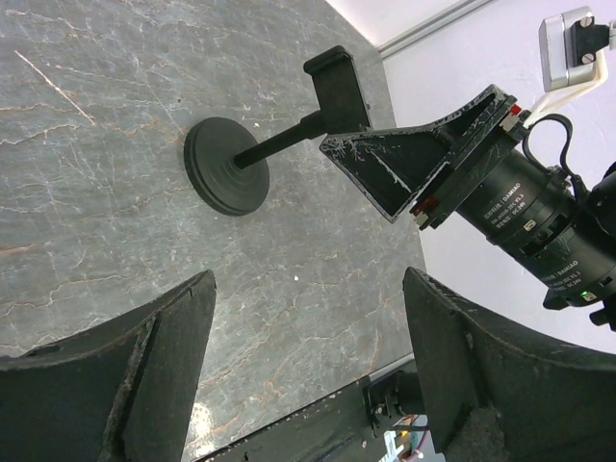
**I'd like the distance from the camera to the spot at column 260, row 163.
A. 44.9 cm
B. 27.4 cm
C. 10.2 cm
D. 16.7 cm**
A.

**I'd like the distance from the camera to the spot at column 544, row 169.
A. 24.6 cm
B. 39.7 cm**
A.

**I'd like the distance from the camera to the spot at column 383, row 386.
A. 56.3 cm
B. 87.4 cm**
A.

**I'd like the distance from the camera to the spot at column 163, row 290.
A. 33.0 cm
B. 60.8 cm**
A.

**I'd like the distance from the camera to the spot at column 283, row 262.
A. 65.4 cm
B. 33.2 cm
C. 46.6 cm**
C.

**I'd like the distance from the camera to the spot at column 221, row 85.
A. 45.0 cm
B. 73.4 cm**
A.

